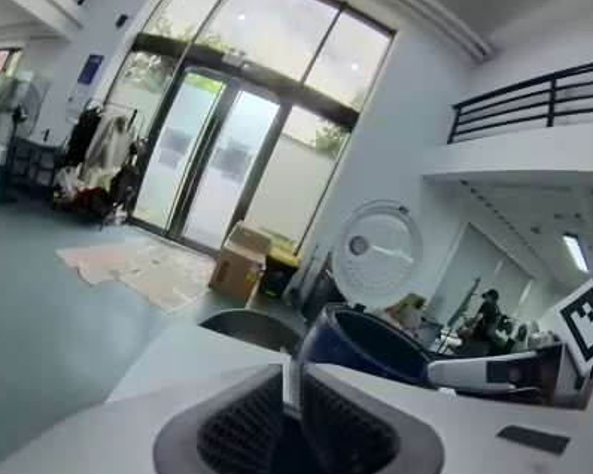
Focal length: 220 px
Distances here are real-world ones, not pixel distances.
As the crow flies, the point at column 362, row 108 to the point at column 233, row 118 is 1.94 m.
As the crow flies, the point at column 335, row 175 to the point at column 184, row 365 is 3.18 m.
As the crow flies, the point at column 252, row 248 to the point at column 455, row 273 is 3.90 m.
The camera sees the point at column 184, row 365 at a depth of 0.39 m.
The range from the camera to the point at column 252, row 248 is 2.77 m.
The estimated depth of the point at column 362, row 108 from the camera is 3.20 m.
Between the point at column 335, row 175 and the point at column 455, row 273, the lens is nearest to the point at column 335, row 175.
